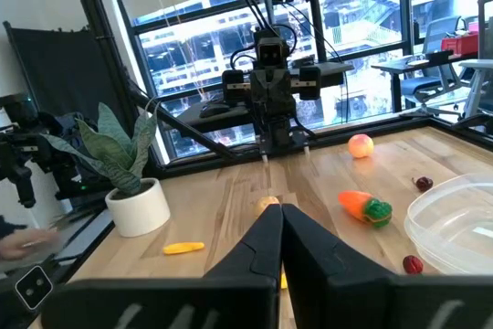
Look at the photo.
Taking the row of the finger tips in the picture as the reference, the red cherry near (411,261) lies below it.
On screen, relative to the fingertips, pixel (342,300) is lower.
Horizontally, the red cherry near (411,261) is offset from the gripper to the right.
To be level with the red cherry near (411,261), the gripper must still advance 16.5 cm.
